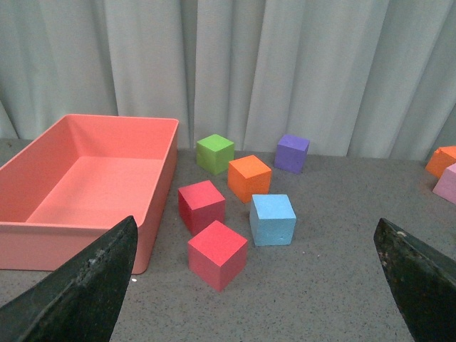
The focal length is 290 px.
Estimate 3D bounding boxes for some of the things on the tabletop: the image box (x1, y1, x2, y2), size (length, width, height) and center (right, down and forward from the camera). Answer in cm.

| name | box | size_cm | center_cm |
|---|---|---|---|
| pink cube | [187, 221, 247, 291] | [6.2, 5.9, 5.7] | [-1.4, 12.3, 39.8] |
| light blue cube | [249, 195, 296, 246] | [6.4, 5.3, 6.2] | [6.9, 8.3, 46.5] |

